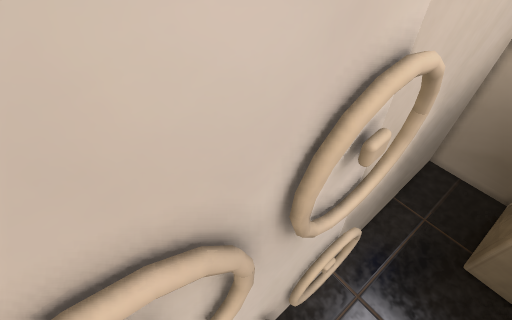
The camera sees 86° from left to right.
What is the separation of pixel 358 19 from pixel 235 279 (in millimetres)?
274

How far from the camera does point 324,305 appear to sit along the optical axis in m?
1.34

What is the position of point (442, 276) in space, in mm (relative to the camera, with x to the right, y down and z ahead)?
(934, 583, 1370)

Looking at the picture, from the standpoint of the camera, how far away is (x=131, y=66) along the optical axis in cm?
11.2

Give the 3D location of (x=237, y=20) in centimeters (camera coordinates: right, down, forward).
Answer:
(-0.9, -6.7, 13.2)

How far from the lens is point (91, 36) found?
0.318 feet

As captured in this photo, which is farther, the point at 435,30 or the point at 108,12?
the point at 435,30

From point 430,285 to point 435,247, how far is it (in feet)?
0.69

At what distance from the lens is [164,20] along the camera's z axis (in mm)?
110

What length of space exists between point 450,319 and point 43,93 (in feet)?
5.55

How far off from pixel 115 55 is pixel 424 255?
171.8cm

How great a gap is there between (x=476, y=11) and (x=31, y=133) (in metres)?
0.82

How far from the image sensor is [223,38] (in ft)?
0.44

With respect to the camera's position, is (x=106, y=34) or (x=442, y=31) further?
(x=442, y=31)

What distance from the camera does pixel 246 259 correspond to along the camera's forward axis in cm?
26.7

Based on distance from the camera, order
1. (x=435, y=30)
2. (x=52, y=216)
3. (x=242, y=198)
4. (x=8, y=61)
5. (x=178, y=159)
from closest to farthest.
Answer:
(x=8, y=61)
(x=52, y=216)
(x=178, y=159)
(x=242, y=198)
(x=435, y=30)

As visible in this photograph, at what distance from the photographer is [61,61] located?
9.5 cm

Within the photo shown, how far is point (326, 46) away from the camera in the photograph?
192 mm

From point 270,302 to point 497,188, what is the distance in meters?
1.62

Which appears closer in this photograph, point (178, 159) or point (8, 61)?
point (8, 61)

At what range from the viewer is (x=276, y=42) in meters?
0.16

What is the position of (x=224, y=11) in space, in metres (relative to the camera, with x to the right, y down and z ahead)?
(-0.014, -0.068, 0.125)

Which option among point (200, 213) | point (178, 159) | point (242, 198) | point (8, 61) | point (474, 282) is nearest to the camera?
point (8, 61)
